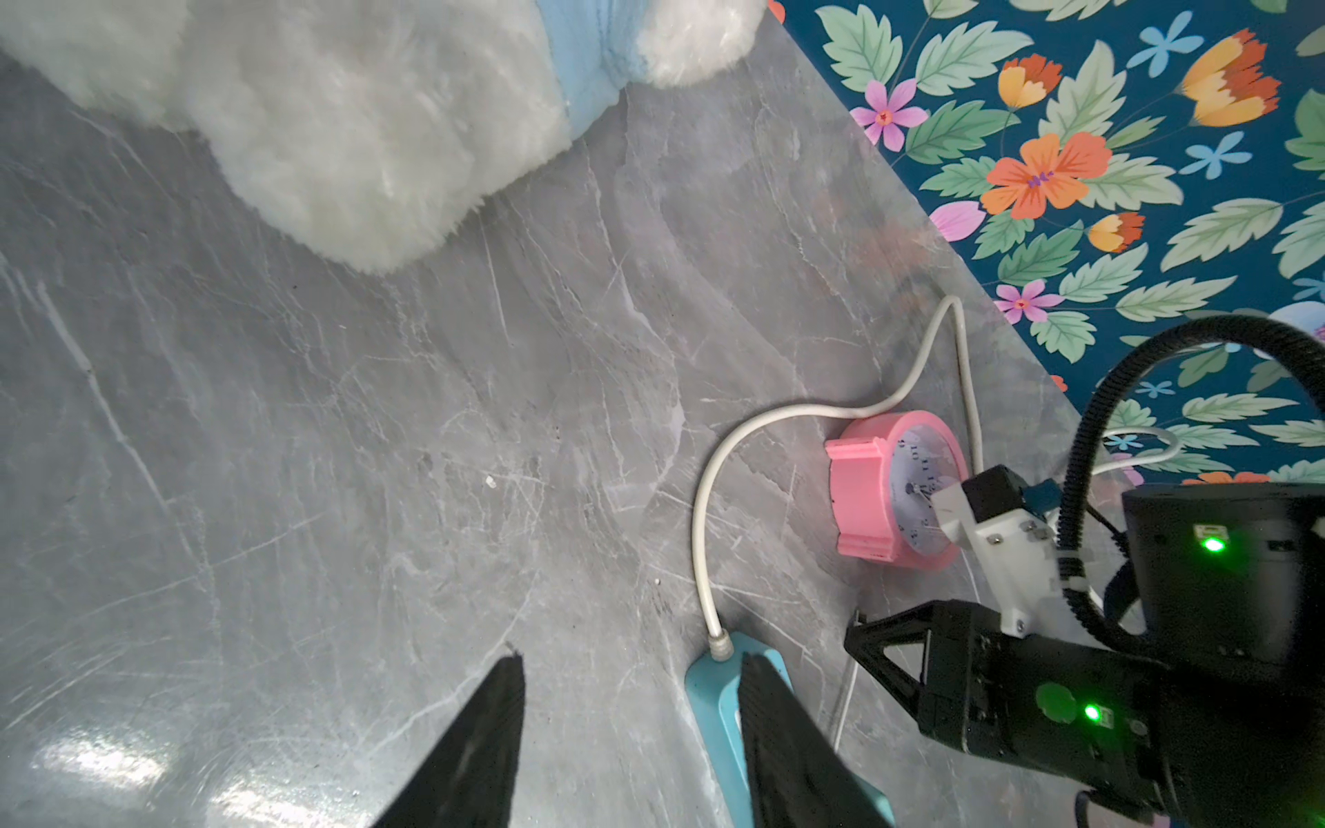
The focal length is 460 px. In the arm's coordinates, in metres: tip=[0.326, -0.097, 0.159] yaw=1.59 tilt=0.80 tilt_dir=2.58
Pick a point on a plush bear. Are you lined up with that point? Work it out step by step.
Plush bear: pixel (359, 143)
Where the gripper would land if lowered vertically: (490, 579)
Offset right in the picture ≈ -0.061 m
Offset up in the picture ≈ 0.122 m
Picture right, in the arm's axes = (cos(yaw), sin(yaw)) = (cos(1.59), sin(1.59)) = (-0.019, 1.000)
Picture up, in the arm's axes = (-sin(yaw), cos(yaw)) = (-1.000, -0.019)
Move = offset right × picture right + offset up × picture up = -0.061 × (-0.019, 1.000) + 0.122 × (-1.000, -0.019) = (-0.121, -0.063) m
Goal = tip + move = (0.326, -0.097) + (-0.121, -0.063) = (0.205, -0.160) m
Distance to move = √((-0.121)² + (-0.063)²) = 0.136 m
Lined up (within 0.02 m)? 0.136 ≥ 0.02, so no
